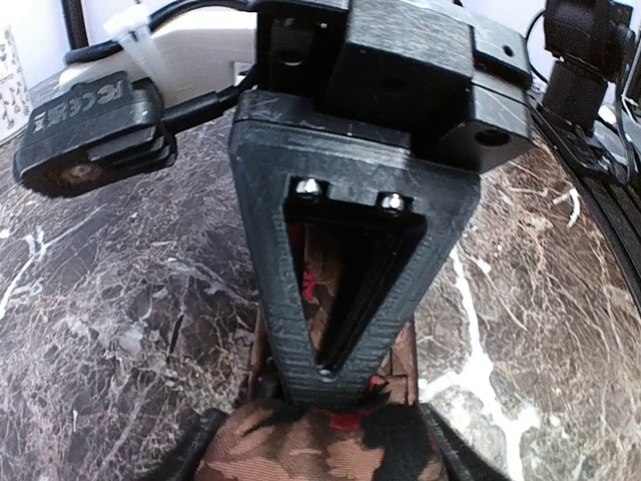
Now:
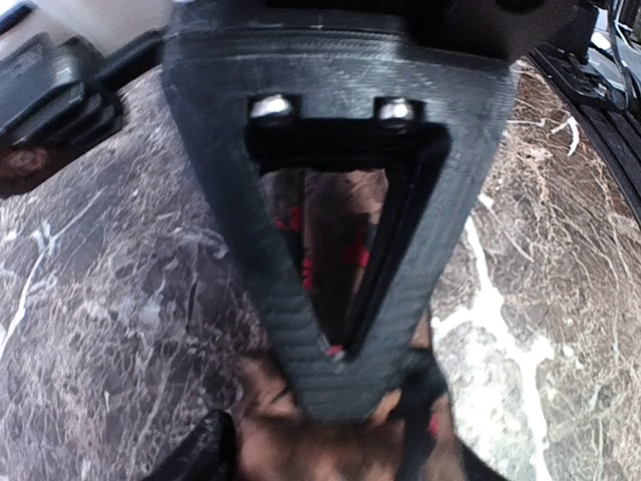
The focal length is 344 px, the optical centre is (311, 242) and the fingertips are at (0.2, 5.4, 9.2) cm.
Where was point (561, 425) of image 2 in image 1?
out of view
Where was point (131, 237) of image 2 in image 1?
[123, 260]
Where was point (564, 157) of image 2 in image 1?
[563, 228]
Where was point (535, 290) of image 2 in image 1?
[525, 358]
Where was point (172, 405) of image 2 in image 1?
[142, 436]
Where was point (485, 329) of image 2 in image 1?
[472, 393]
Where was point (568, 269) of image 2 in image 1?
[560, 339]
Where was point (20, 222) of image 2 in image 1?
[15, 223]
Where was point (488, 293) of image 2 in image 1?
[478, 358]
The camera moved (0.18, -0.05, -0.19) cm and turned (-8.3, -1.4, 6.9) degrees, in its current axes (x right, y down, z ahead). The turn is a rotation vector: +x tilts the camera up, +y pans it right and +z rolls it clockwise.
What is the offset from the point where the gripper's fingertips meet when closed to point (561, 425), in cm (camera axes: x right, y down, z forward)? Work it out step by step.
In image 1: out of view, so can't triangulate
Estimated depth ≈ 8.6 cm
Right of the camera ≈ 8.8 cm
Down from the camera ≈ 6.4 cm
From the fingertips = (right, down, depth) - fingertips = (8.8, 6.4, 8.6) - (0.2, 5.4, 9.2) = (8.6, 1.0, -0.6) cm
Between the fingers? no
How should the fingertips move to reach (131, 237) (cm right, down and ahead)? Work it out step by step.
In image 1: (123, 260)
Lens distortion: too large to triangulate
Estimated depth ≈ 15.2 cm
Right of the camera ≈ -8.8 cm
Down from the camera ≈ -0.2 cm
From the fingertips = (right, down, depth) - fingertips = (-8.8, -0.2, 15.2) - (0.2, 5.4, 9.2) = (-9.0, -5.6, 6.0) cm
Between the fingers? no
